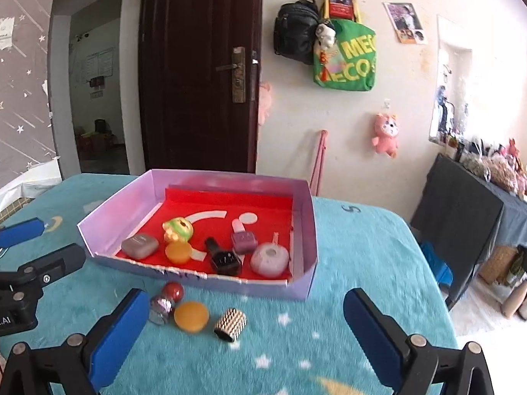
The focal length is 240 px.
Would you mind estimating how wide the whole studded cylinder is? 0.026 metres
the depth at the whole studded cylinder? 0.211 metres
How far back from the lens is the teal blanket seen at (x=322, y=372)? 0.184 metres
